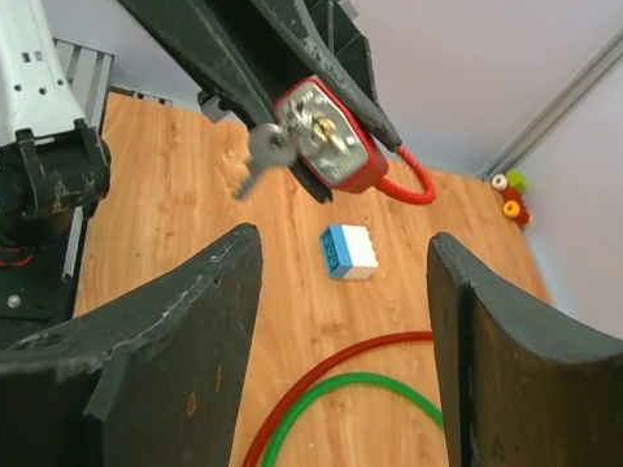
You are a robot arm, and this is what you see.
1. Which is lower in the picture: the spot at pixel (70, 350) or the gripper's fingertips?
the spot at pixel (70, 350)
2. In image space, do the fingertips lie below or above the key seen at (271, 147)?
below
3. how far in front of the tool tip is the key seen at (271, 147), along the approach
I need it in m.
0.036
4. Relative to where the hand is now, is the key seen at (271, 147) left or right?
left
